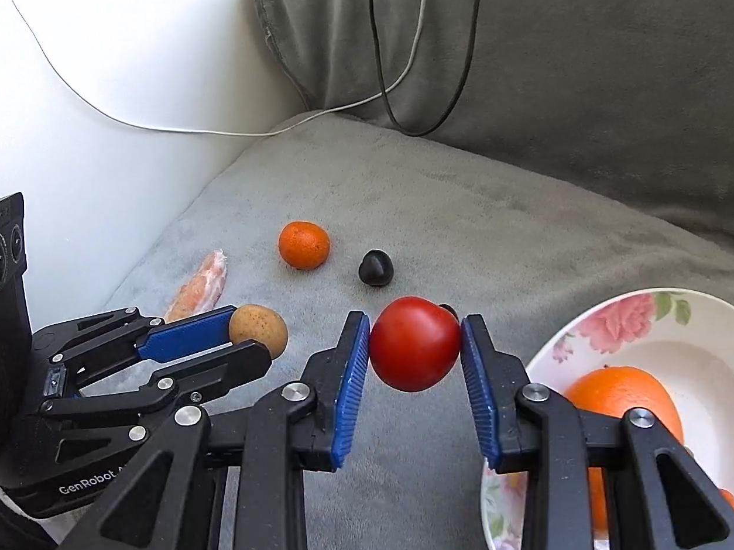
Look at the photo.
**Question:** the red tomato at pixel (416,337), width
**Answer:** Roughly 30 millimeters.

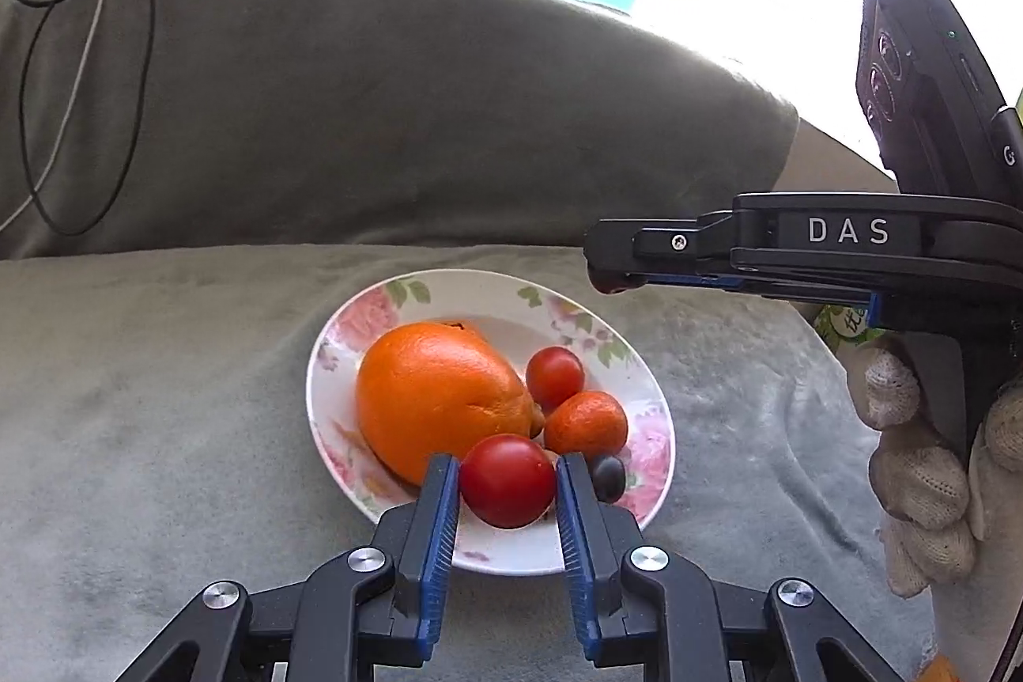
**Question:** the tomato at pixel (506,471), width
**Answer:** Roughly 24 millimeters.

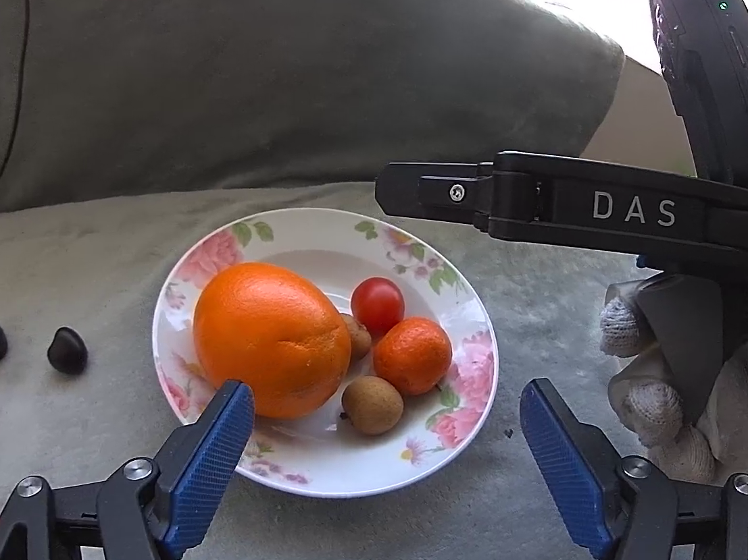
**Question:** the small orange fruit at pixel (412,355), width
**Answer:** Roughly 37 millimeters.

